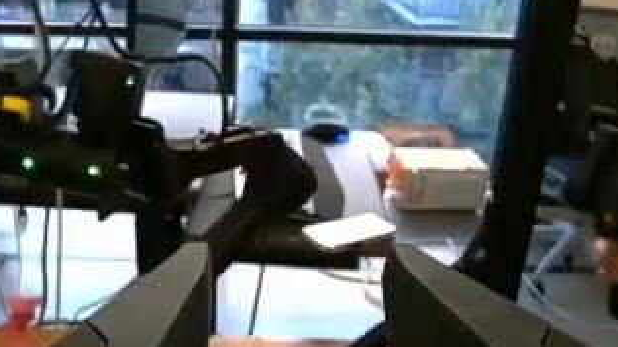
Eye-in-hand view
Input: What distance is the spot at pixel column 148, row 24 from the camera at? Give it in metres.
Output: 1.000m
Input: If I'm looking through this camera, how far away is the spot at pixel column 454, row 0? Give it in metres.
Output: 3.607m
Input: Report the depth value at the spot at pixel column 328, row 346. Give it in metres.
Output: 0.861m
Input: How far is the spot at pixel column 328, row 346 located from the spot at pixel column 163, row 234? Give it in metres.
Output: 0.323m
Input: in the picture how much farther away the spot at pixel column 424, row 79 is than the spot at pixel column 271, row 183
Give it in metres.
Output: 2.927m
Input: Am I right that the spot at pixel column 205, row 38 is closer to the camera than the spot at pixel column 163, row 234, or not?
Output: No
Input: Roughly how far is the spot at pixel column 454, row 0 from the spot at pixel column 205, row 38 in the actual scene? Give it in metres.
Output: 1.400m
